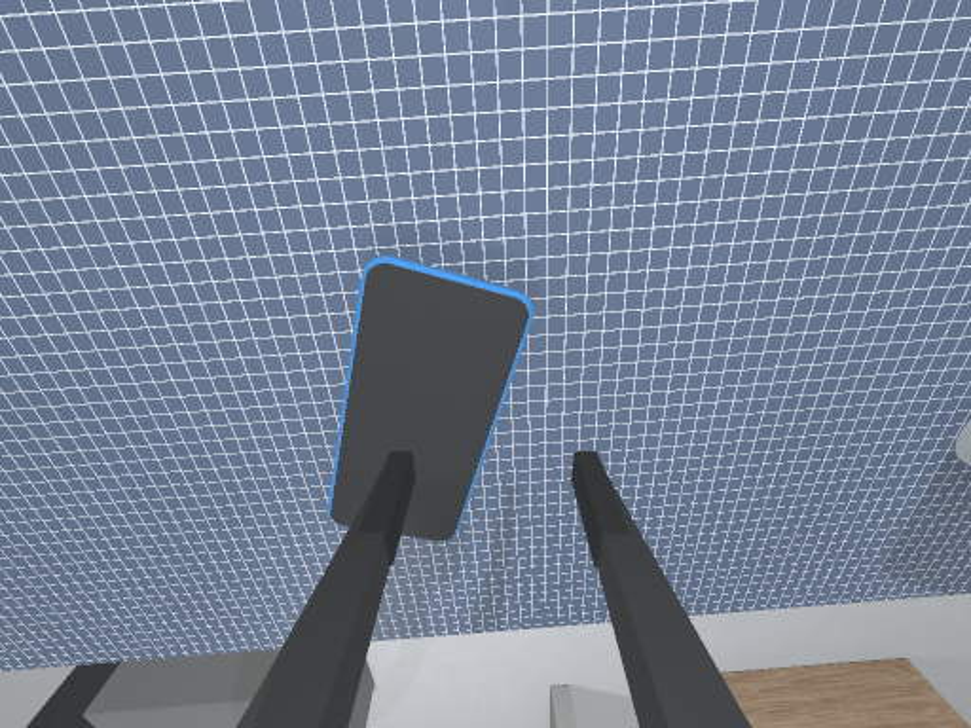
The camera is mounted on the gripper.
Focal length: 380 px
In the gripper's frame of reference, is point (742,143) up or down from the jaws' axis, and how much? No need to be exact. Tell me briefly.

Target offset 8 cm up.

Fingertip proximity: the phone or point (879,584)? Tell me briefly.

The phone.

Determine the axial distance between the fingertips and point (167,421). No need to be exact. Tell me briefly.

Still 6 cm.

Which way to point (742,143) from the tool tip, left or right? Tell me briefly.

Looks like right.

